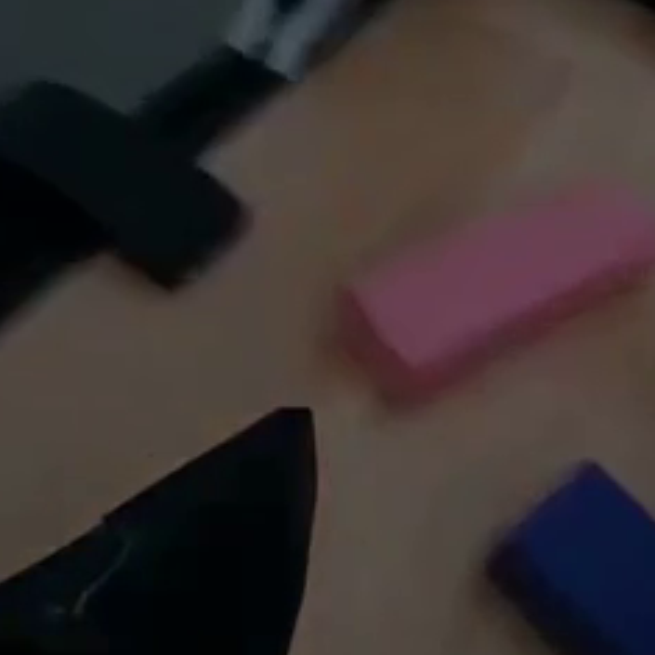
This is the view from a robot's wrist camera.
> For a narrow frame that holds only half the photo, right or left, which half should go in so the blue block seen at [617, 592] is excluded?
Left
> If this shot were printed on clear film and looked at from the back, would the blue block seen at [617, 592] appear on the right or left of the pink block seen at [480, 288]?
Left
